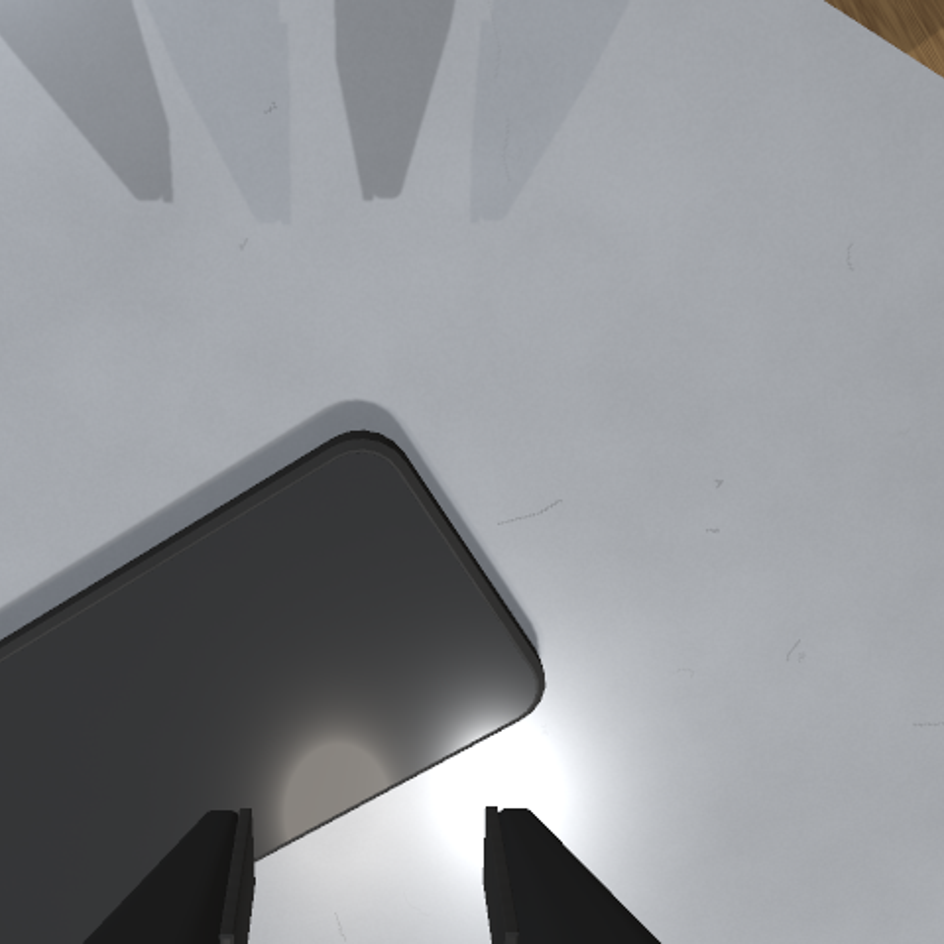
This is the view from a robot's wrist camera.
> Where's the phone relative to the claw, left or right?
left
> Where's the surface at (943,353) relative to the claw, left or right?
right
> Where's the surface at (644,240) relative to the claw, left or right?
right
> Where's the surface at (819,142) relative to the claw, left or right?
right
> How far must you still advance to be level with the phone? Roughly is fine.
77 millimetres
> How much does the wrist need to advance for the fingertips to be even with the surface at (644,240)? Roughly is fine.
84 millimetres
